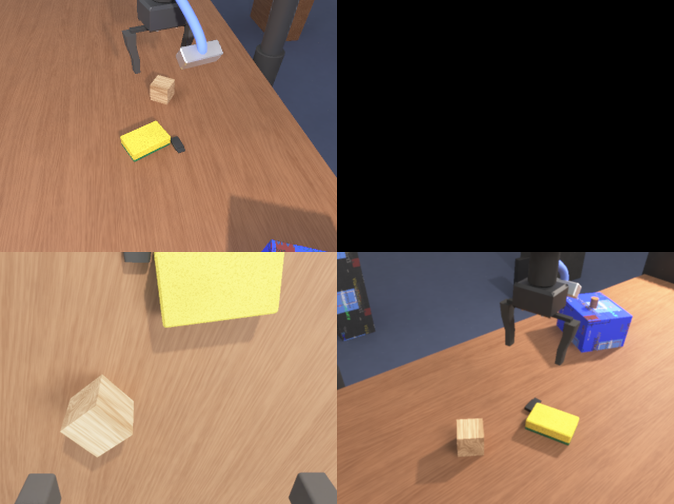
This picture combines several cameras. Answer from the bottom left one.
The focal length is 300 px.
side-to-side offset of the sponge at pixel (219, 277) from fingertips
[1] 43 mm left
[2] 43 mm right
[2]
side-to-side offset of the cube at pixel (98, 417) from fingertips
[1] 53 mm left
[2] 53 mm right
[1]
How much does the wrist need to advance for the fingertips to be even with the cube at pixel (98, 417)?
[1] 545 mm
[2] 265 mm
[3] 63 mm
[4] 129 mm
[4]
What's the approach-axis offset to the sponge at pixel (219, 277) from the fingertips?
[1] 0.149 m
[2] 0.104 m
[1]
